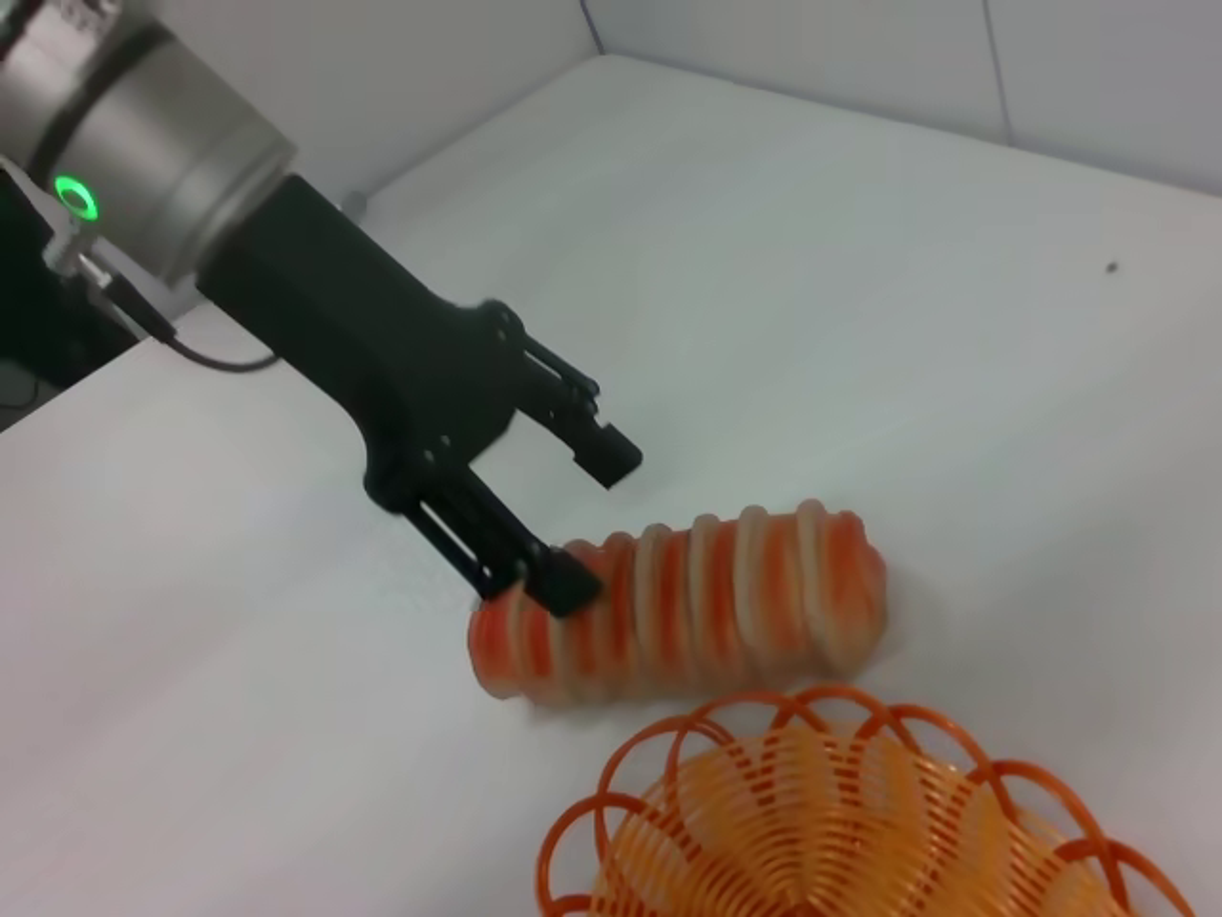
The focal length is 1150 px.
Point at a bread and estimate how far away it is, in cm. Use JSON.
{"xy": [728, 595], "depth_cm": 35.2}
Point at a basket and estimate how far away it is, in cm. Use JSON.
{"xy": [841, 820], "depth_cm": 30.9}
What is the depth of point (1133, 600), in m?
0.344
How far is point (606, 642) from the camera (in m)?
0.364
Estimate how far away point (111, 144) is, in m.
0.278
